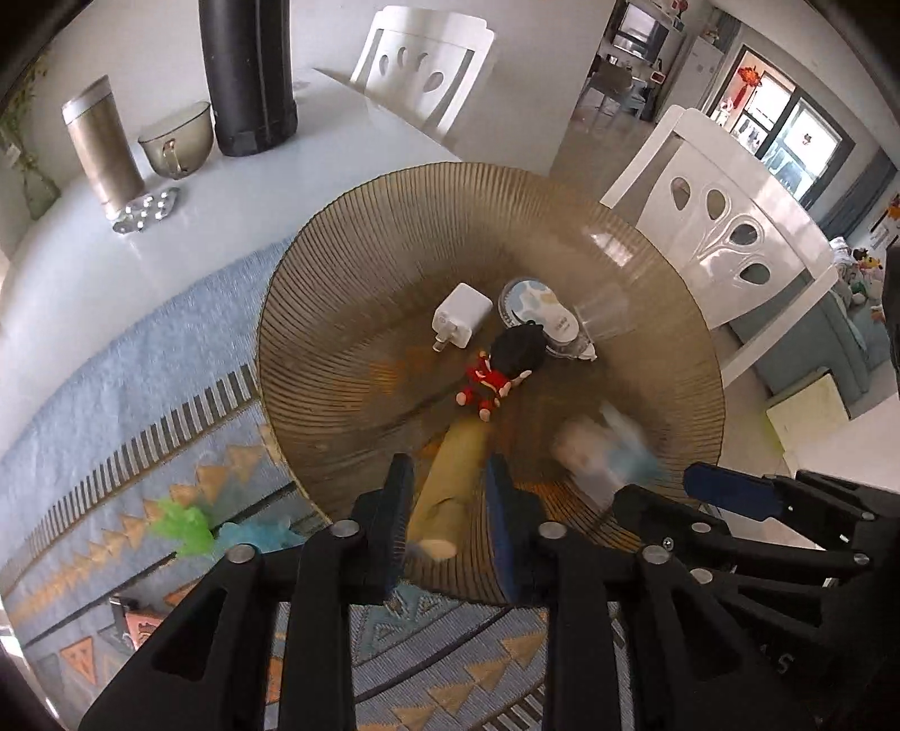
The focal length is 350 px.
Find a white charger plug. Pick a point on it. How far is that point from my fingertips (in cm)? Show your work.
Where the fingertips would meet: at (445, 466), depth ≈ 13.1 cm
White charger plug: at (459, 315), depth ≈ 20.9 cm
Ahead = object depth - fingertip depth = 20.9 - 13.1 = 7.8 cm
Right of the fingertips ≈ 0.8 cm
Down from the fingertips ≈ -7.2 cm
Straight-line distance = sqrt(ahead^2 + right^2 + down^2) = sqrt(7.8^2 + 0.8^2 + (-7.2)^2) = 10.6 cm
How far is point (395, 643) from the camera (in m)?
0.146
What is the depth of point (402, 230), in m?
0.216
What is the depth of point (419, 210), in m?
0.216
